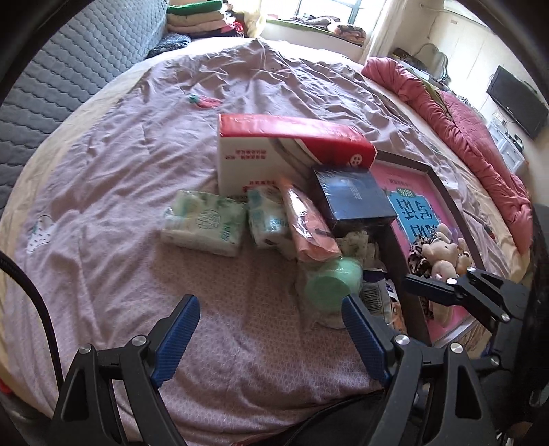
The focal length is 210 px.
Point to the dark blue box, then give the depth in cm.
<353, 199>, 18.9 cm
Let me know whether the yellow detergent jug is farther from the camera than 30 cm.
yellow detergent jug not found
